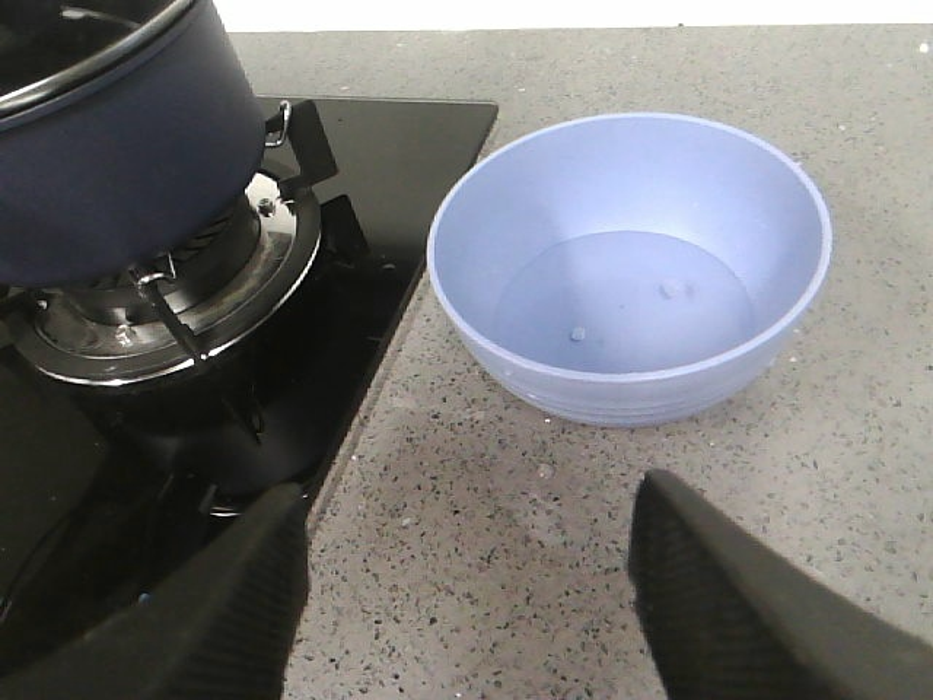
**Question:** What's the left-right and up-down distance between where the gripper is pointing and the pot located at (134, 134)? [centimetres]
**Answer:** left by 12.7 cm and up by 4.6 cm

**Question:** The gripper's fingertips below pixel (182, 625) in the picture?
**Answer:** no

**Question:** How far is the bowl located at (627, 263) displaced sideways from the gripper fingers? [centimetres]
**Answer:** right by 7.7 cm

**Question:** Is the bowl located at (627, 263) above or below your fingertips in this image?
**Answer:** above

